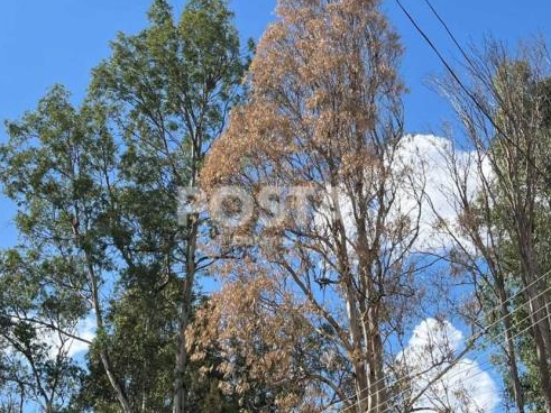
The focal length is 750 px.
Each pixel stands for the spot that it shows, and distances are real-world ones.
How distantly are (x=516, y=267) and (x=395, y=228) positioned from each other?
15.4 feet

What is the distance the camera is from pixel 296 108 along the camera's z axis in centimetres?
1257

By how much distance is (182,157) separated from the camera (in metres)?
20.0

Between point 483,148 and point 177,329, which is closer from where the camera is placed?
point 483,148

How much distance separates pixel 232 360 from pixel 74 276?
7.51m

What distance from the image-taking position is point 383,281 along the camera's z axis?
1197 centimetres

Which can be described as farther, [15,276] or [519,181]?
[15,276]

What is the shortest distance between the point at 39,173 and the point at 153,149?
2983mm

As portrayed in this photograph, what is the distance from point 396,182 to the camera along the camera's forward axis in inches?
493

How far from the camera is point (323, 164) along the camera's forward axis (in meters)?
12.2

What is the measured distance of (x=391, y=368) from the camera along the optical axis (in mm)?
12700

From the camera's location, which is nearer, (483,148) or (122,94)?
(483,148)

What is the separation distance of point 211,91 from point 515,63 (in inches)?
364

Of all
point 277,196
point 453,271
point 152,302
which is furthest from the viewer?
point 152,302

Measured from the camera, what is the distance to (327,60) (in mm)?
12450

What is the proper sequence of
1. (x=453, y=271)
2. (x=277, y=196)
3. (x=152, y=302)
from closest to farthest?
1. (x=277, y=196)
2. (x=453, y=271)
3. (x=152, y=302)

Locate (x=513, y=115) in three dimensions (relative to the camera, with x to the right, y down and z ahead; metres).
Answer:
(4.19, -1.61, 13.21)

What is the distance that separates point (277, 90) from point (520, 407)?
723cm

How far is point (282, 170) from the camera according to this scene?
1215cm

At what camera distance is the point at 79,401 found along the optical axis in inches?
744

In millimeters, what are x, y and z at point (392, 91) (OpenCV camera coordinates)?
(1985, -1957, 12742)

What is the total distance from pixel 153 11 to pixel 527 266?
12.1 metres

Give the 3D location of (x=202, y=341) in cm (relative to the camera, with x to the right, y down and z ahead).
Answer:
(-120, 223, 1225)
